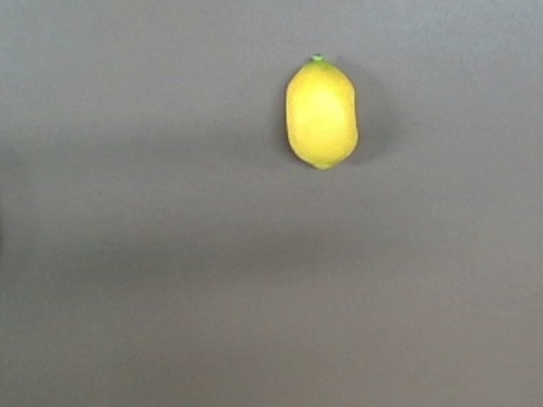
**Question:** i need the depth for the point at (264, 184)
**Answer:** 61.5 cm.

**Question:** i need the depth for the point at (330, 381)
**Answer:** 65.4 cm.

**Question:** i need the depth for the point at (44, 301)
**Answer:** 68.1 cm.

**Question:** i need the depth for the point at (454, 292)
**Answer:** 61.0 cm.

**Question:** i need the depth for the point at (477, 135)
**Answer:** 57.0 cm.

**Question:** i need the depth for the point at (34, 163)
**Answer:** 64.7 cm.

